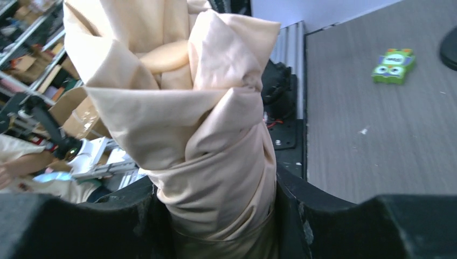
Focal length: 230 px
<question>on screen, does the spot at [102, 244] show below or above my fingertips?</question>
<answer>Below.</answer>
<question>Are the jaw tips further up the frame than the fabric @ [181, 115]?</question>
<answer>No.</answer>
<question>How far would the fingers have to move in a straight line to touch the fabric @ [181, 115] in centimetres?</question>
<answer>Approx. 9.2 cm.</answer>
